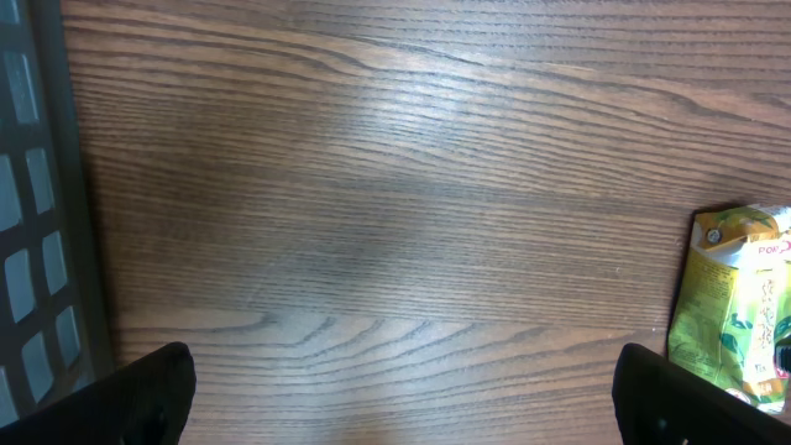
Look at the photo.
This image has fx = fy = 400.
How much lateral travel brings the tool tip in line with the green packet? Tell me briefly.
About 214 mm right.
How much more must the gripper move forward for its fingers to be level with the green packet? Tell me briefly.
Something like 130 mm.
